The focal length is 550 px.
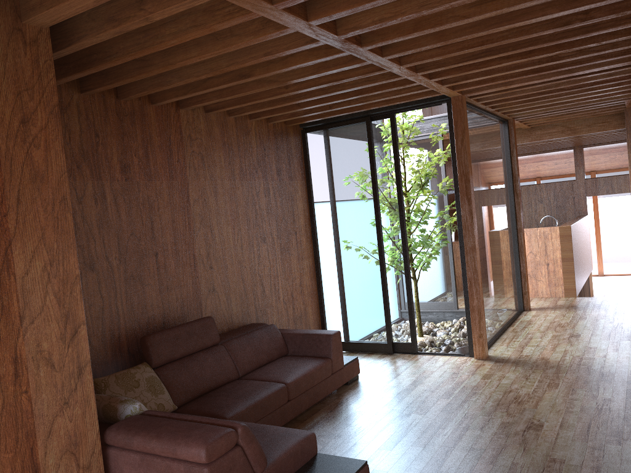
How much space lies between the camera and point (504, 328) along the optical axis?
5.74 m

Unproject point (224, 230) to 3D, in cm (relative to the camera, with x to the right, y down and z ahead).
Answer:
(-81, -8, 442)

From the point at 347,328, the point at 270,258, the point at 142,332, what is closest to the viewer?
the point at 142,332

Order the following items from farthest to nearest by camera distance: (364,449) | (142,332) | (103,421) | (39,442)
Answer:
(142,332), (364,449), (103,421), (39,442)

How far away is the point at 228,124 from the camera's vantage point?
4.55 m

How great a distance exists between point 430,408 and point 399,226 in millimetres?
1876

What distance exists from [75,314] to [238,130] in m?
2.67

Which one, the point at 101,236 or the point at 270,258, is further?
the point at 270,258

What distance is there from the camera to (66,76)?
9.78 feet

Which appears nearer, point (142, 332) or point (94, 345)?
point (94, 345)

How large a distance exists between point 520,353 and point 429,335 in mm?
1761

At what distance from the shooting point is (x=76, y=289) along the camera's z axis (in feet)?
7.61

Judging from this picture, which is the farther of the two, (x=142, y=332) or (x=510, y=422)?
(x=142, y=332)

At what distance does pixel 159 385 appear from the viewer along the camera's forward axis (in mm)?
3295

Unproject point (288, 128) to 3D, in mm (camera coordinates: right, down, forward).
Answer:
(-349, -1085, 5324)

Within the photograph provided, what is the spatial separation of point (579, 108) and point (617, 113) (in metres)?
1.13

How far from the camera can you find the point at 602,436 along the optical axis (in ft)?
10.1

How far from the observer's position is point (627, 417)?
10.8ft

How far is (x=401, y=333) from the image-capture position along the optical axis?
5.24 metres

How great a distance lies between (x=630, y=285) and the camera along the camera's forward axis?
983 cm

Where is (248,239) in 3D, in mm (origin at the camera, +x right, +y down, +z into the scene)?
(-650, 2, 4682)

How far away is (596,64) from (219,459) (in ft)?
12.6

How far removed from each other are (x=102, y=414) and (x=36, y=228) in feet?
3.45
